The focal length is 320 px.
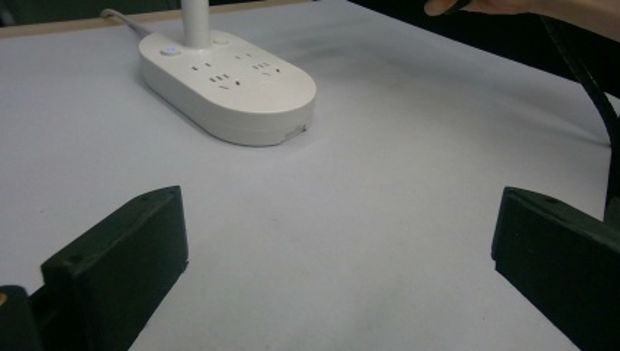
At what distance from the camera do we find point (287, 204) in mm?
201

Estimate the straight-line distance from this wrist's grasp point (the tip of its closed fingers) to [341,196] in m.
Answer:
0.10

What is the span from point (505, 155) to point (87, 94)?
0.36 meters

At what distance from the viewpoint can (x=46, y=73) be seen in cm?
27.2

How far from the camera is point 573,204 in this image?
0.25 m

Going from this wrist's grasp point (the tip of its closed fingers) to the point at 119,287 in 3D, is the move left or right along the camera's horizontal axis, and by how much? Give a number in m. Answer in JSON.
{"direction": "left", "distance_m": 0.049}

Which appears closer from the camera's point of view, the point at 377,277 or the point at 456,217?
the point at 377,277

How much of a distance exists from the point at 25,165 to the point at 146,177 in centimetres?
7.1

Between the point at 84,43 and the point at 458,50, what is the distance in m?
0.49

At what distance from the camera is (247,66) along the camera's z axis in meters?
0.27

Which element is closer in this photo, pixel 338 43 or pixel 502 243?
pixel 502 243

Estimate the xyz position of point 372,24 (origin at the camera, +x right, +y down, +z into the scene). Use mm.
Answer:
(102, -249, 519)

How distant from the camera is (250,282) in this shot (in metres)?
0.16

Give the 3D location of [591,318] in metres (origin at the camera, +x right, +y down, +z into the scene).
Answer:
(0.055, 0.028, 0.062)

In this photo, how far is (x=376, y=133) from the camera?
0.911ft

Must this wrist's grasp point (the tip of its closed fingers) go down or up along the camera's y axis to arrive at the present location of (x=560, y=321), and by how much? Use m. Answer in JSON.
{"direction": "down", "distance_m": 0.024}

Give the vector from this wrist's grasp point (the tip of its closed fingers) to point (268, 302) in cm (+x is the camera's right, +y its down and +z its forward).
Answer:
(-3.0, 5.3, 3.8)

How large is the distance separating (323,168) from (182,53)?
16.2 cm

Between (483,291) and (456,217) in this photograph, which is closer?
(483,291)

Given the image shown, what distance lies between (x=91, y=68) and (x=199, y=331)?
27.4 centimetres

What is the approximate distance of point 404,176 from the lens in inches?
9.43

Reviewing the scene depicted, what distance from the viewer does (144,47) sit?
273 millimetres

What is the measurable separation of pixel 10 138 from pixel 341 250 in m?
0.23

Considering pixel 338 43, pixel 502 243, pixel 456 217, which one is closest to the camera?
pixel 502 243

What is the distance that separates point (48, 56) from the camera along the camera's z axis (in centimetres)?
29.5

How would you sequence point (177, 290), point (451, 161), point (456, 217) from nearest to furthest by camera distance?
1. point (177, 290)
2. point (456, 217)
3. point (451, 161)

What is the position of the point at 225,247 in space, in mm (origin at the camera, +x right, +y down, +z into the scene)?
(-45, 39, 171)
